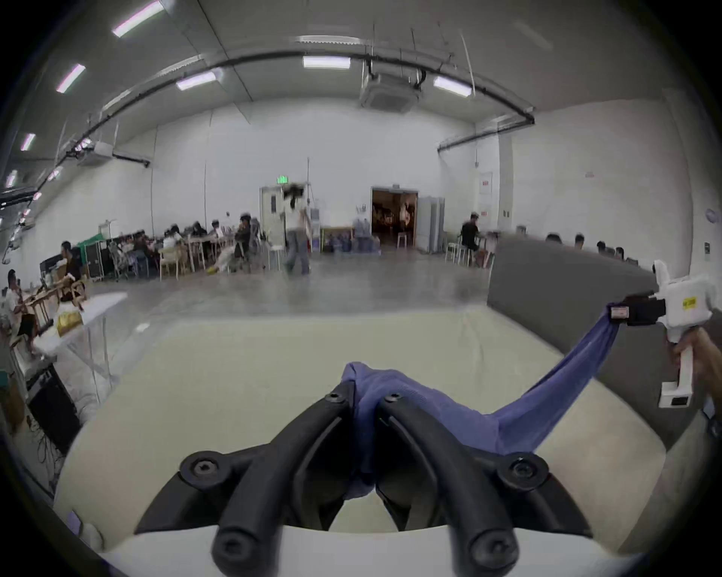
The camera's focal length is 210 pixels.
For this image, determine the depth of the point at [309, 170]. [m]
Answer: 5.66
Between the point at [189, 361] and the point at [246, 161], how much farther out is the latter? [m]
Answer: 4.56
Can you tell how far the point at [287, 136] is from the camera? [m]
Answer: 5.11
